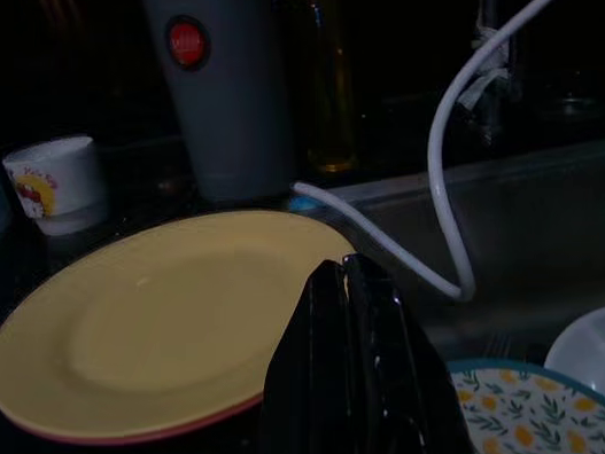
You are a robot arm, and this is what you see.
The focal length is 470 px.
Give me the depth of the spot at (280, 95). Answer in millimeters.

The spot at (280, 95) sits about 474 millimeters away.

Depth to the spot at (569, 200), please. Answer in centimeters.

Looks like 53.5 centimeters.

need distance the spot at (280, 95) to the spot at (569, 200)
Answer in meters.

I get 0.352 meters.

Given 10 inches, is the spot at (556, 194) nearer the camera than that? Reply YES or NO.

NO

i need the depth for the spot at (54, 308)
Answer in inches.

It's about 12.4 inches away.

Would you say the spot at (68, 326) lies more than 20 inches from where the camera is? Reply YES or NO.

NO

